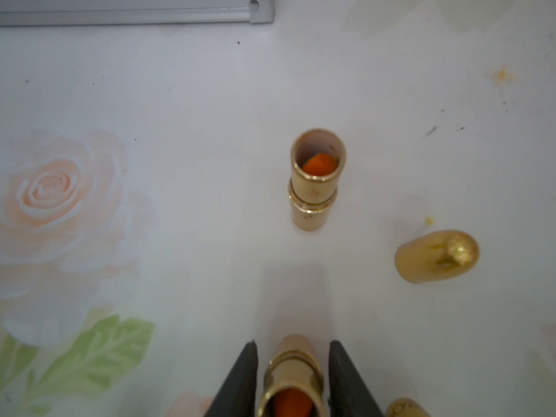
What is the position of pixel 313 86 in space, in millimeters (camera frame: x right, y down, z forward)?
(23, -71, 148)

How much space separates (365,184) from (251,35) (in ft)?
0.403

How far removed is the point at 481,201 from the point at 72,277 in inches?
8.66

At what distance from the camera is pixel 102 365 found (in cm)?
11.5

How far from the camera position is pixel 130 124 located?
152 mm

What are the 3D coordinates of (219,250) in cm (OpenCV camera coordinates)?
(-3.0, 2.1, 12.5)

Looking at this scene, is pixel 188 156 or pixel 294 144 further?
pixel 188 156

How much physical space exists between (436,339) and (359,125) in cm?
11.1

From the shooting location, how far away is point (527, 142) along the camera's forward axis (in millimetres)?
125

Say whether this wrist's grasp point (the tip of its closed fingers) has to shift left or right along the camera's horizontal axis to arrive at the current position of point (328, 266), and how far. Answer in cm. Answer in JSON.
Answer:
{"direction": "right", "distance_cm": 1.9}

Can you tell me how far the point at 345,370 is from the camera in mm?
73

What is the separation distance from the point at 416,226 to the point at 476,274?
0.035 m

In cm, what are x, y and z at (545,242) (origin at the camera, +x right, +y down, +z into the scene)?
(13.6, 1.6, 10.9)

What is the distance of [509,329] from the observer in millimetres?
100

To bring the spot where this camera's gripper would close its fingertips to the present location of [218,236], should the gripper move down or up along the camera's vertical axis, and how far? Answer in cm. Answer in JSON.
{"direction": "up", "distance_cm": 4.0}

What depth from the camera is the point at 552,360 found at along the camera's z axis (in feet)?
0.312

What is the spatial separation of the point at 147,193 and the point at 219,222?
0.046 m

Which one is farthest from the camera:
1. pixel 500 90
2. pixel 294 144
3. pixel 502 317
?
pixel 500 90

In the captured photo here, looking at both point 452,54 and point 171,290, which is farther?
point 452,54

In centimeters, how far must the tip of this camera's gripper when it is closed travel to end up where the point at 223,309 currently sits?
4.1

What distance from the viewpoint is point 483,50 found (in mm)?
144

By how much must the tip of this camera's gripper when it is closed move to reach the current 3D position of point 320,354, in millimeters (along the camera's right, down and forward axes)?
(13, 9, 12)

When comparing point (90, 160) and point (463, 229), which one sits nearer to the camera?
point (463, 229)

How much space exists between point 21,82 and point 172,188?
0.133m

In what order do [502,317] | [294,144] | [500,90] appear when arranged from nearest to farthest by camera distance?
[294,144] → [502,317] → [500,90]

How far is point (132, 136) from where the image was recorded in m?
0.150

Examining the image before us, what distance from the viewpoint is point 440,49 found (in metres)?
0.147
